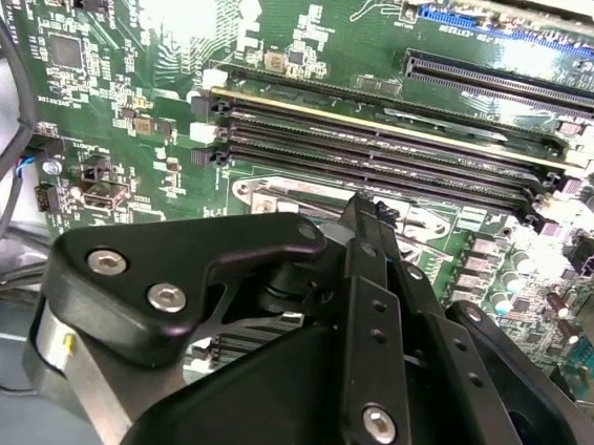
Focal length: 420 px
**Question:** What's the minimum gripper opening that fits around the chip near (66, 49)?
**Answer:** 1.2 cm

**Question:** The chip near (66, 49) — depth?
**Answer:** 16.2 cm

